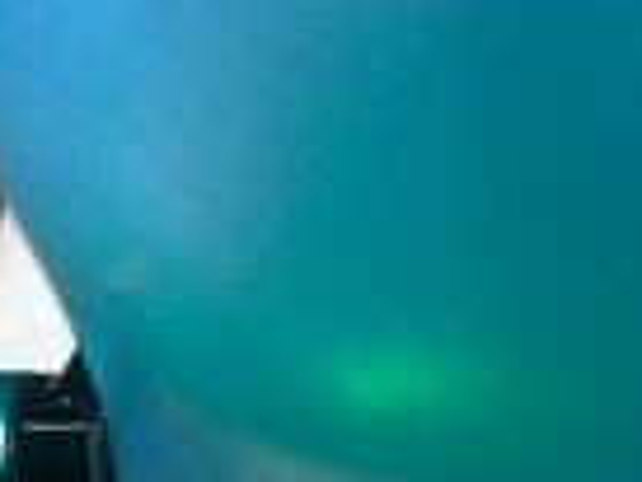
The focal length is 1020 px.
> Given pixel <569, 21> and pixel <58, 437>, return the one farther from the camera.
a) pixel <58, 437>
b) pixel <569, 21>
a
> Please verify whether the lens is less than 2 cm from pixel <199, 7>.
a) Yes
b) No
b
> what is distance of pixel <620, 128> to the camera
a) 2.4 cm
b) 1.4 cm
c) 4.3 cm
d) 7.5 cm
c
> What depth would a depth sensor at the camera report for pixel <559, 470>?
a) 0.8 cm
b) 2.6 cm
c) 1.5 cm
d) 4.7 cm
d
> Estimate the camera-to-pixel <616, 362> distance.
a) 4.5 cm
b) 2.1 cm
a
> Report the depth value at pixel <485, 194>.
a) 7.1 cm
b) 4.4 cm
b
